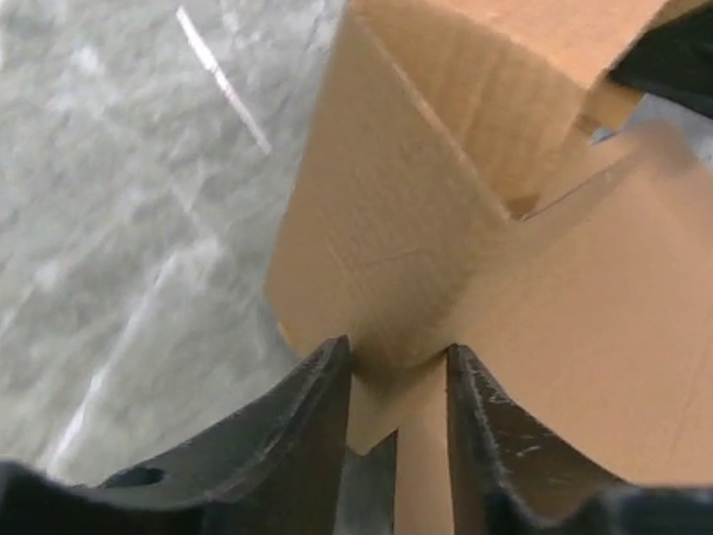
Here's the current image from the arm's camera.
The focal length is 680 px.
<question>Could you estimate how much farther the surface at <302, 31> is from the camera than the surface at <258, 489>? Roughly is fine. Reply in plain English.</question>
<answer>The depth of the surface at <302, 31> exceeds that of the surface at <258, 489> by 195 millimetres.</answer>
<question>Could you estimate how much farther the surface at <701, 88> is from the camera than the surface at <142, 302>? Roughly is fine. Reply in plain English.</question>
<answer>The depth of the surface at <701, 88> exceeds that of the surface at <142, 302> by 42 millimetres.</answer>
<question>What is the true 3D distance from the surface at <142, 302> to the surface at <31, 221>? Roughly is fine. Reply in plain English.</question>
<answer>The actual distance between the surface at <142, 302> and the surface at <31, 221> is close to 39 millimetres.</answer>
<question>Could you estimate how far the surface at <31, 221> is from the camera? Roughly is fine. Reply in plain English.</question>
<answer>The range from the camera to the surface at <31, 221> is 206 millimetres.</answer>
